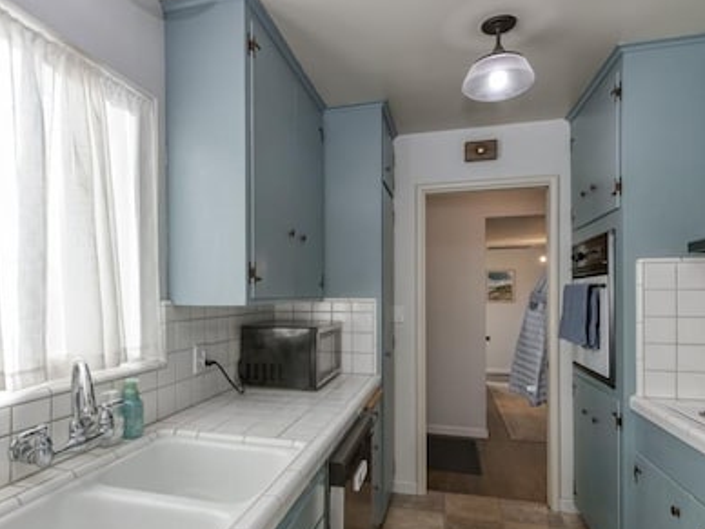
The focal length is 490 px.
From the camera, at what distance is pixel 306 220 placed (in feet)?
8.01

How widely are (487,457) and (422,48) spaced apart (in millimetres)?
3157

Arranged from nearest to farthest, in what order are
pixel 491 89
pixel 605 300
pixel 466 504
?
pixel 491 89 < pixel 605 300 < pixel 466 504

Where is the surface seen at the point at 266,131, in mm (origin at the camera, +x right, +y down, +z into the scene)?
(-347, -511, 1908)

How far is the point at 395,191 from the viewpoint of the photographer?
10.8 feet

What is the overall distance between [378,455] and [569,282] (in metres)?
1.49

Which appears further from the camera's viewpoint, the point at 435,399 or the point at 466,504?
the point at 435,399

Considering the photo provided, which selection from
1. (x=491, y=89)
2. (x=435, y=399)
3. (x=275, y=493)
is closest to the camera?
(x=275, y=493)

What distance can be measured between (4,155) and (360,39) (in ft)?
4.96

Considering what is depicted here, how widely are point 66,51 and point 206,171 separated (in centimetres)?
57

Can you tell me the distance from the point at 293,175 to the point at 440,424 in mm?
3260

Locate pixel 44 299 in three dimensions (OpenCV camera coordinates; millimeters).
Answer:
(-782, 87, 1133)

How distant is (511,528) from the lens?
2.77 m

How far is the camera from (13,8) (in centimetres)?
112

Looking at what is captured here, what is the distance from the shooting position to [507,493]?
129 inches

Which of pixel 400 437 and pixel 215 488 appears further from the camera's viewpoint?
pixel 400 437

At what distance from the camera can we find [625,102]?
2.33 m

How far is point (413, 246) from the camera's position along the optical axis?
10.6ft

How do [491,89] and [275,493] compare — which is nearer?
[275,493]

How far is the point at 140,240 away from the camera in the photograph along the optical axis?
1.58m

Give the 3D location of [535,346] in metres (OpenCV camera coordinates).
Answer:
(1.42, 0.67, 4.08)

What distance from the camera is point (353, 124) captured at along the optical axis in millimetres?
2846

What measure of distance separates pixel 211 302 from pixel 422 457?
206cm
